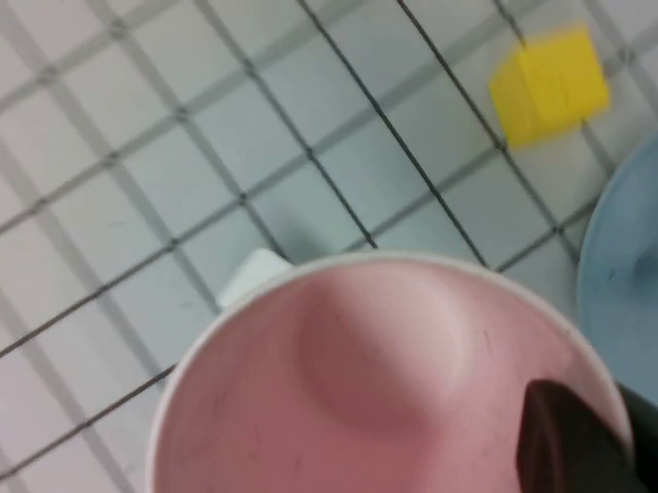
Comparing the spot at (589, 340) and the spot at (597, 420), the smaller distance from the camera belongs to the spot at (597, 420).
The camera sees the spot at (77, 25) at a depth of 29.5cm.
The spot at (228, 269) lies at roughly 29.5cm from the camera.
Looking through the camera, the spot at (163, 216) is about 29.5cm away.
Seen from the camera, the spot at (627, 126) lies at a depth of 31.3cm.
